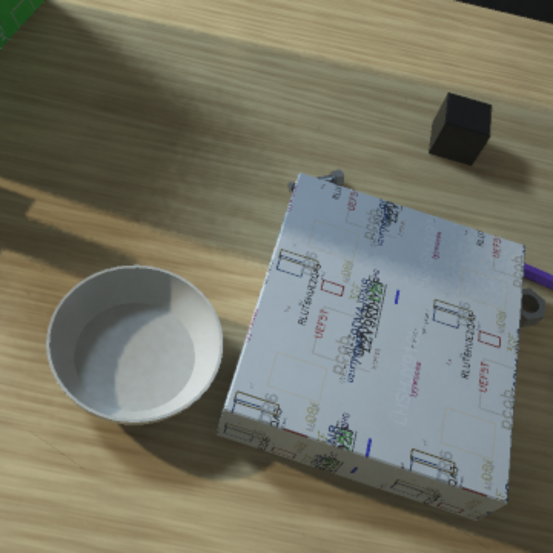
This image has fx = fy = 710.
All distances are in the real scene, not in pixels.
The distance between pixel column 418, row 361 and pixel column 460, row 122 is 17.9 centimetres.
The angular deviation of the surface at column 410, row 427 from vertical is 90 degrees.
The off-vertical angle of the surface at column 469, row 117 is 90 degrees.
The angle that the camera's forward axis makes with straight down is 34 degrees.
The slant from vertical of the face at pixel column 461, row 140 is 0 degrees.
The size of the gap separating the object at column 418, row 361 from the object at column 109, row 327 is 0.8 centimetres.
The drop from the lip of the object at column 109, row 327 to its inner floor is 1.8 centimetres.
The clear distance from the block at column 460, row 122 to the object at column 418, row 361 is 8.0 centimetres.
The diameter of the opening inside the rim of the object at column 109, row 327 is 8.1 centimetres.
